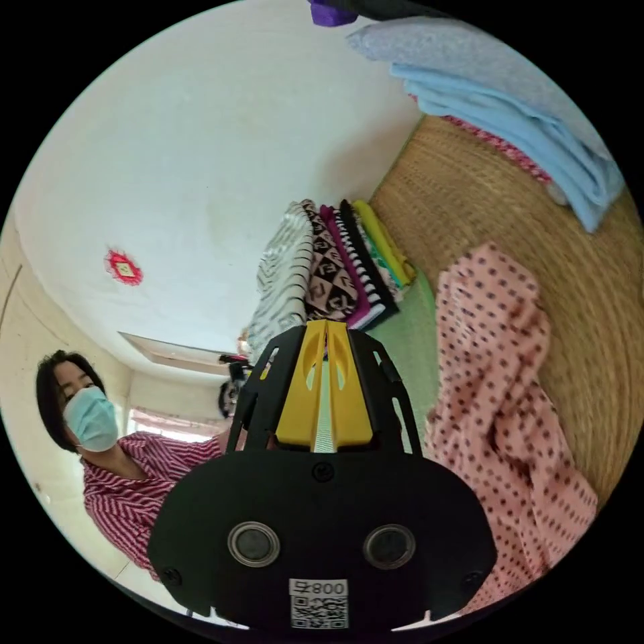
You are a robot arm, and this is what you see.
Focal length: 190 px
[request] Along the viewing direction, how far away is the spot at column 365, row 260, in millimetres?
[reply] Somewhere near 278 millimetres.
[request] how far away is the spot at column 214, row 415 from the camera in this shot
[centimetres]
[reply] Somewhere near 245.5 centimetres.
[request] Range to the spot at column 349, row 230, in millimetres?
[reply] The camera is 327 millimetres from the spot at column 349, row 230.
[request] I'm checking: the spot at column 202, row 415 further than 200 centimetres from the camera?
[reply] yes
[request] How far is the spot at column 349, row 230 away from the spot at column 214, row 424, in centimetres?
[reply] It's about 310.3 centimetres.
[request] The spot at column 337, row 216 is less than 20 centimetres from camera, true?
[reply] no
